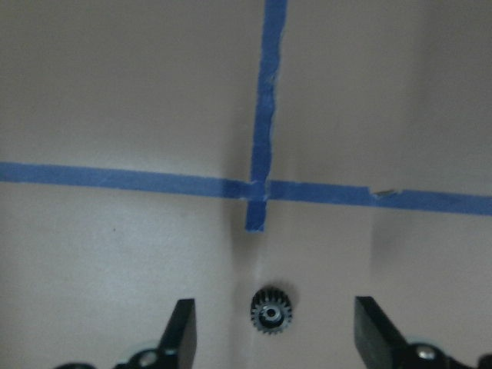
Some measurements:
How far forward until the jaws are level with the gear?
Approx. 0.9 inches.

